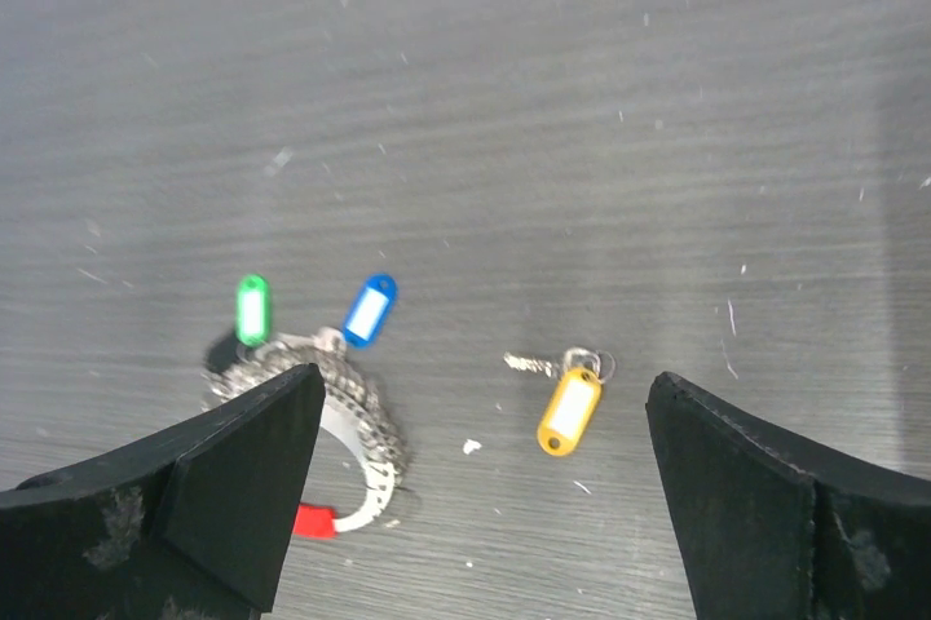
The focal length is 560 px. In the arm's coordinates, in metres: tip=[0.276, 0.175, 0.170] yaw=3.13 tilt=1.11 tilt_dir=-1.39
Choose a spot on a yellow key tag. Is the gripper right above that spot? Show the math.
Yellow key tag: at (574, 401)
Where the gripper would land: (593, 406)
Offset right in the picture ≈ -0.009 m
Offset up in the picture ≈ 0.003 m
Picture right, in the arm's axes = (cos(yaw), sin(yaw)) = (cos(3.13), sin(3.13)) = (-1.000, 0.012)
Picture up, in the arm's axes = (-sin(yaw), cos(yaw)) = (-0.012, -1.000)
Move = offset right · picture right + offset up · picture up = -0.009 · (-1.000, 0.012) + 0.003 · (-0.012, -1.000) = (0.009, -0.003) m
New position = tip + move = (0.276, 0.175) + (0.009, -0.003) = (0.285, 0.172) m
Distance to move = √(0.009² + (-0.003)²) = 0.009 m
Lined up (within 0.02 m)? 0.009 < 0.02, so yes
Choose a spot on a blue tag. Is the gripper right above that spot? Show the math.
Blue tag: at (376, 297)
Where the gripper would land: (593, 406)
Offset right in the picture ≈ -0.130 m
Offset up in the picture ≈ 0.068 m
Picture right, in the arm's axes = (cos(yaw), sin(yaw)) = (cos(3.13), sin(3.13)) = (-1.000, 0.012)
Picture up, in the arm's axes = (-sin(yaw), cos(yaw)) = (-0.012, -1.000)
Move = offset right · picture right + offset up · picture up = -0.130 · (-1.000, 0.012) + 0.068 · (-0.012, -1.000) = (0.129, -0.070) m
New position = tip + move = (0.276, 0.175) + (0.129, -0.070) = (0.405, 0.105) m
Distance to move = √(0.129² + (-0.070)²) = 0.147 m
Lined up (within 0.02 m)? 0.147 ≥ 0.02, so no
